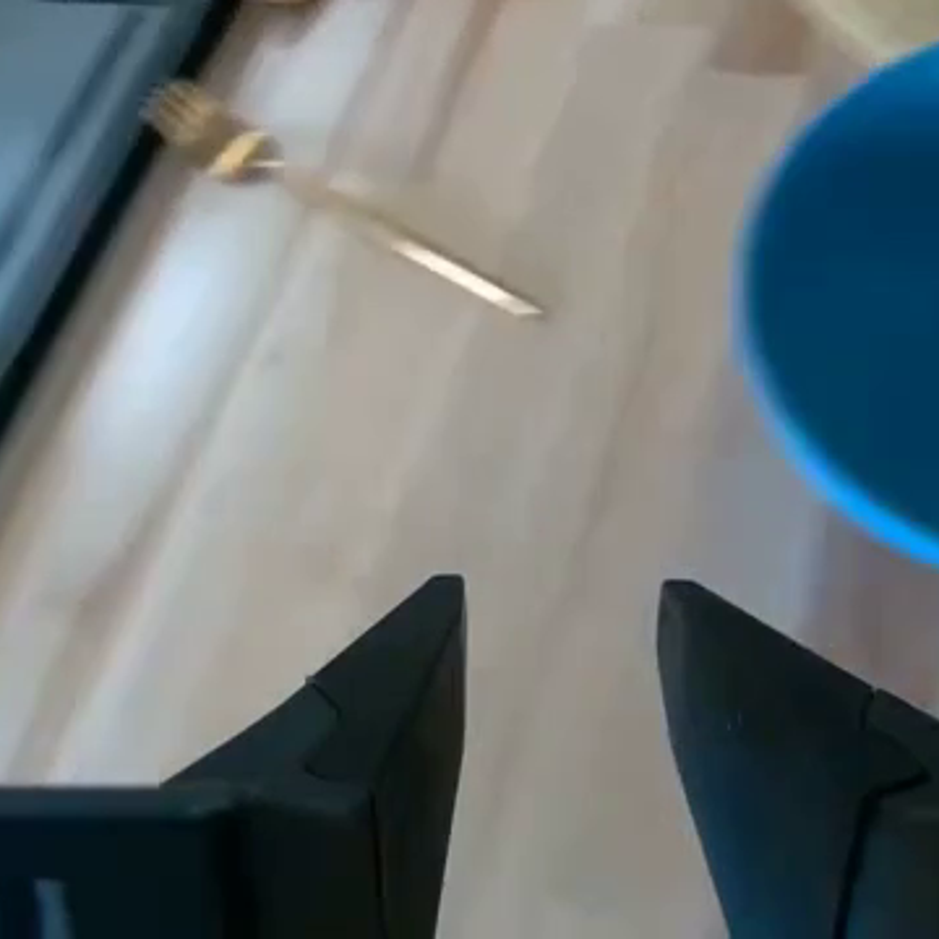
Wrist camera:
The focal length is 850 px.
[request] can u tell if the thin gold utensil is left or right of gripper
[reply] left
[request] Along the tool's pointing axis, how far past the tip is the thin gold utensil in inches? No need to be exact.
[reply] 13 inches
